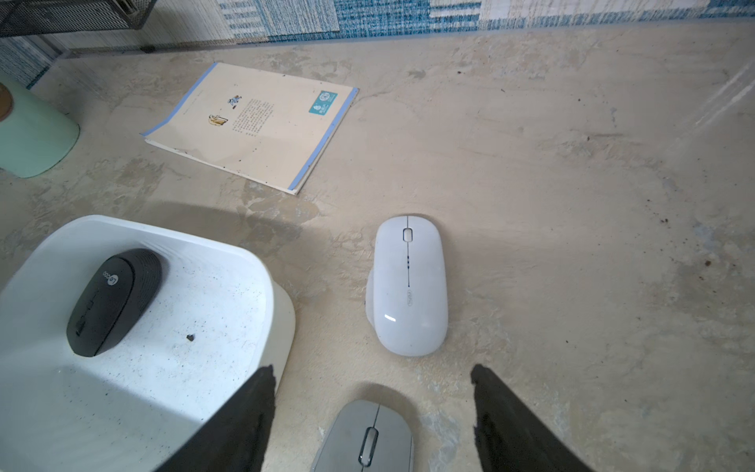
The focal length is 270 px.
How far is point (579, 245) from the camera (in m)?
0.228
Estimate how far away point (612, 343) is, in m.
0.196
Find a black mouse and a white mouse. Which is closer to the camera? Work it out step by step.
Black mouse: at (124, 284), depth ≈ 25.1 cm
White mouse: at (407, 295), depth ≈ 20.3 cm
Compare the depths: 20.3 < 25.1
Answer: white mouse
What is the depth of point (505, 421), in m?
0.073
